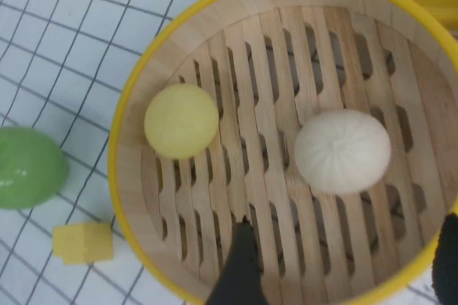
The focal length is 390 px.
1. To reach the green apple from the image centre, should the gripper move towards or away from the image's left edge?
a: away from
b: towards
b: towards
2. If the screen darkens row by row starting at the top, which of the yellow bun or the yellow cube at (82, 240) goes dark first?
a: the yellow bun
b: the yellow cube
a: the yellow bun
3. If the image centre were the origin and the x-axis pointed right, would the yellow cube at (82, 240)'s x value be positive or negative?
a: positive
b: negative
b: negative
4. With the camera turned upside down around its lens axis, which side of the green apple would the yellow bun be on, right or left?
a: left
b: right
a: left
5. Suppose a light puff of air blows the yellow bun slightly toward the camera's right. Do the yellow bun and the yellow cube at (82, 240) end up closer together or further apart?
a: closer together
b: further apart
b: further apart
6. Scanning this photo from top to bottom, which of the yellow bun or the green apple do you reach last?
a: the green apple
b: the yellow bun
a: the green apple
